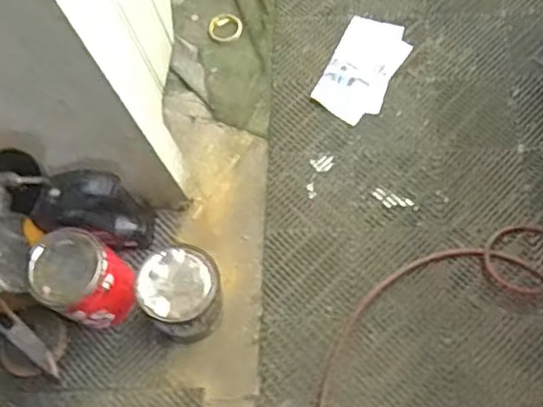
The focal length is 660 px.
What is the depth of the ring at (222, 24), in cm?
176.7
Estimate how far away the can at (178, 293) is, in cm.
137.8
